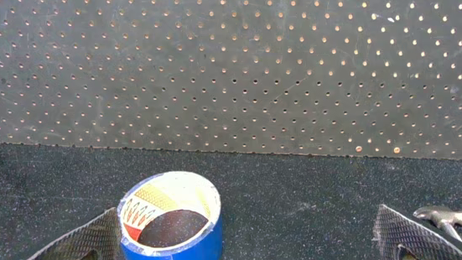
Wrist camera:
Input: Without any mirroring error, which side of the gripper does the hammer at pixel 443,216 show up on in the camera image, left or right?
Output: right
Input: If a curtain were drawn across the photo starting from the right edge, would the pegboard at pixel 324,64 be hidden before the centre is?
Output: yes
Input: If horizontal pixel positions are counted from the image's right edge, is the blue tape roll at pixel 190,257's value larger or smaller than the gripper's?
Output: larger
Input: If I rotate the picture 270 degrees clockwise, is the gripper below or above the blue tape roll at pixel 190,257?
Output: above
